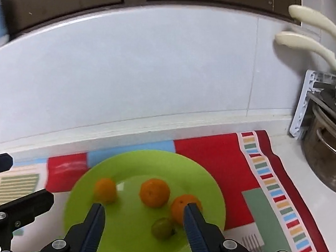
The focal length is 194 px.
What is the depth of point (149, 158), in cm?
31.0
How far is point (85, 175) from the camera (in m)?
0.29
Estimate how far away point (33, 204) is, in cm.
11.2
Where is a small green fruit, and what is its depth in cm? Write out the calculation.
Location: (163, 228)
Endpoints: (151, 234), (173, 225)
Size in pixels = √((173 − 151)² + (234 − 225)²) = 24 px
True size ≈ 2.7 cm
Depth = focal length × true size / size in pixels = 194 × 2.7 / 24 = 21.8 cm
